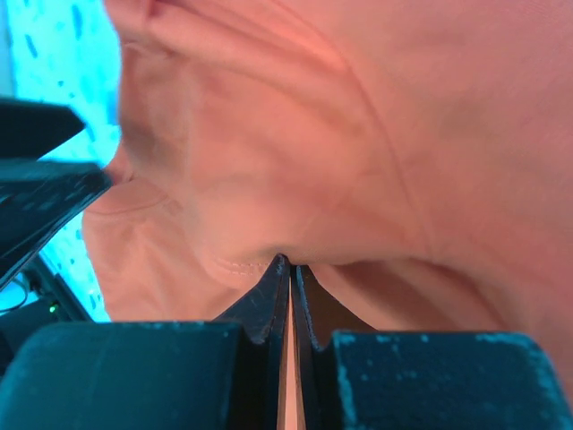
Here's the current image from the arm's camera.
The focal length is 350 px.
### Which is at less depth: the spot at pixel [57, 278] or the orange-red shirt at [358, 134]?
orange-red shirt at [358, 134]

### Distance between the orange-red shirt at [358, 134] and the spot at pixel [30, 304] please
Answer in inches.
17.2

### I'm wondering how far the spot at pixel [504, 155] is from the spot at pixel [132, 247]. Answer in inches.
9.6

### Pick the farther one: the spot at pixel [30, 304] or the spot at pixel [504, 155].
spot at pixel [30, 304]

### Tell me the distance from the camera to the spot at pixel [132, 247]. Answer in inches.
10.2

